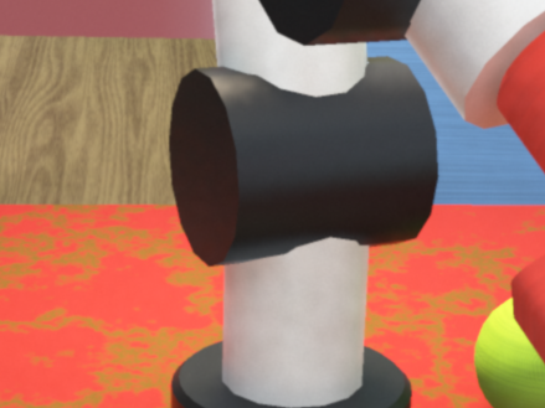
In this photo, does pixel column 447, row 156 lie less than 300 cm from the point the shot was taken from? yes
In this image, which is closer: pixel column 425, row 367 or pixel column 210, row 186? pixel column 210, row 186
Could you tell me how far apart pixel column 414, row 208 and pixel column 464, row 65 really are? 28.8 cm
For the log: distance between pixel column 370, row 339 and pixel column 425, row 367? 5.1 cm
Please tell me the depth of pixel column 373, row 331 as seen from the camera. 93.7 cm
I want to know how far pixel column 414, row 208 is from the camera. 72.6 cm
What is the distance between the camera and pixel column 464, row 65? 44.2 cm
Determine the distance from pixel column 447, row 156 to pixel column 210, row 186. 100.8 cm
